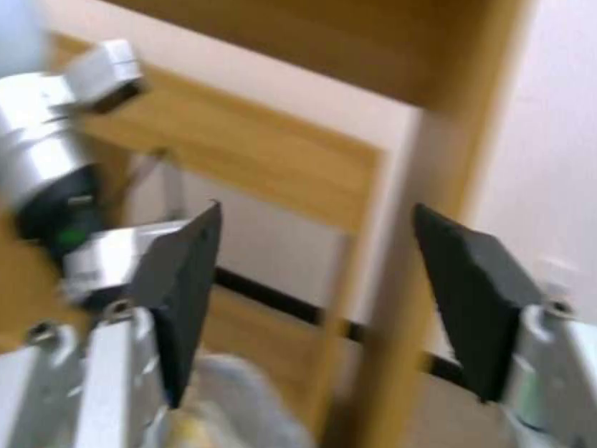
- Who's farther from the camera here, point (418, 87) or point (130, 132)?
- Point (418, 87).
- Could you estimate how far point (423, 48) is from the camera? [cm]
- Approx. 69.2 cm.
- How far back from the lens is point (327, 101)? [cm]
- Approx. 99.3 cm.
